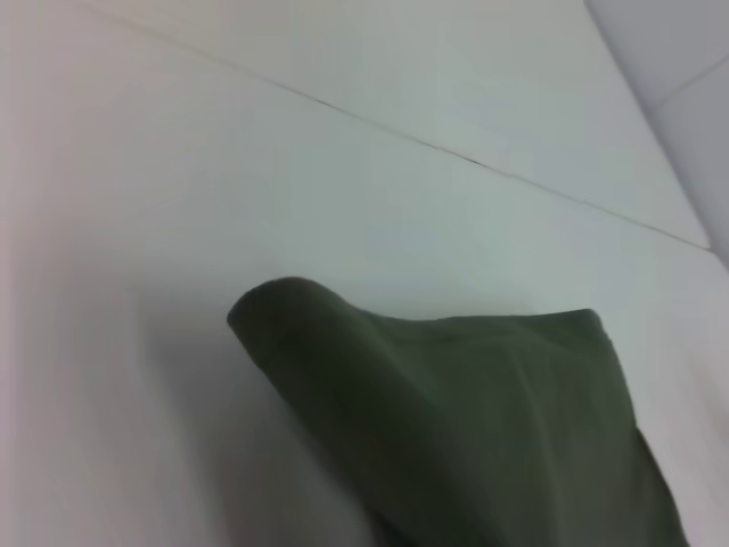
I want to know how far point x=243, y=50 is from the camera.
Approximately 14.2 inches.
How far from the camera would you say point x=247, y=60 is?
The camera is 14.2 inches from point x=247, y=60.
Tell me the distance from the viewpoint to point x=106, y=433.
I'd say 8.4 inches.
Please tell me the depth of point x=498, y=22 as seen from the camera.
Somewhere near 26.6 inches.
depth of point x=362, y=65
Looks like 17.4 inches.
